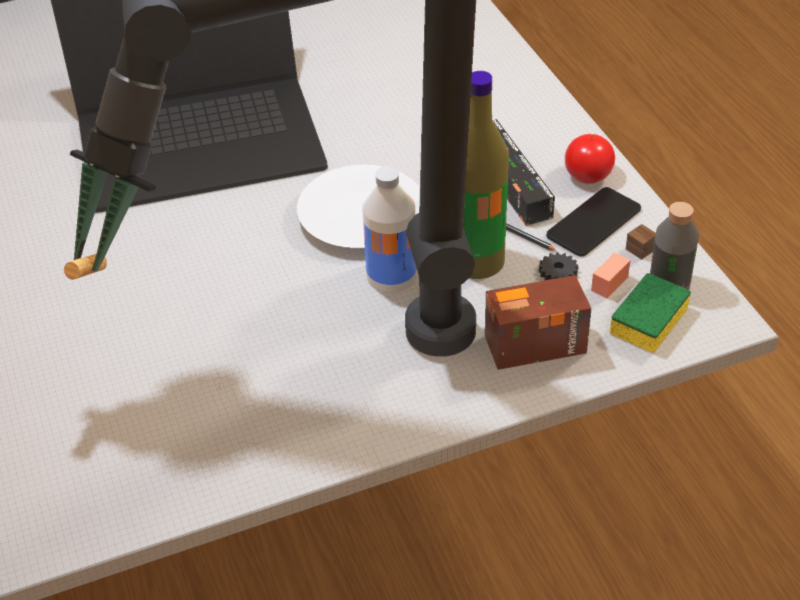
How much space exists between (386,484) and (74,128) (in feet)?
2.685

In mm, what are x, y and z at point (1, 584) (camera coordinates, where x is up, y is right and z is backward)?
(-314, -439, -1435)

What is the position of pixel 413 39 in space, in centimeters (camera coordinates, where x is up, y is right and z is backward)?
(43.6, 2.3, -217.9)

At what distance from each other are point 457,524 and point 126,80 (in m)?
1.125

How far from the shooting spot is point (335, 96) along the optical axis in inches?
81.48

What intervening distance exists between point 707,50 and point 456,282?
191.0 cm

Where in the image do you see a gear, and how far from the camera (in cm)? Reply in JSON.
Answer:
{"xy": [555, 263], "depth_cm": 176.4}

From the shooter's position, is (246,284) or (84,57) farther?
(84,57)

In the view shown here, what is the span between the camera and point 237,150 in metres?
1.958

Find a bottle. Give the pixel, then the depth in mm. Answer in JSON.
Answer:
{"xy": [676, 246], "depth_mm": 1660}

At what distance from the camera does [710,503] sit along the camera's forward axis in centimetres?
226.5

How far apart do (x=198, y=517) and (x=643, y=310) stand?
2.019ft

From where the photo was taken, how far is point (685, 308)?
1.695 meters

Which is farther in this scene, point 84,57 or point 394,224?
point 84,57

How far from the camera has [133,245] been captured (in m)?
1.829

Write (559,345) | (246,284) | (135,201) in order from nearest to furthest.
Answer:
1. (559,345)
2. (246,284)
3. (135,201)

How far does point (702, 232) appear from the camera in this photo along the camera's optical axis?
2767 millimetres

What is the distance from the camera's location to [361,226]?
1.838 metres

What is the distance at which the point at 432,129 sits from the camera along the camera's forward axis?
1.435 m
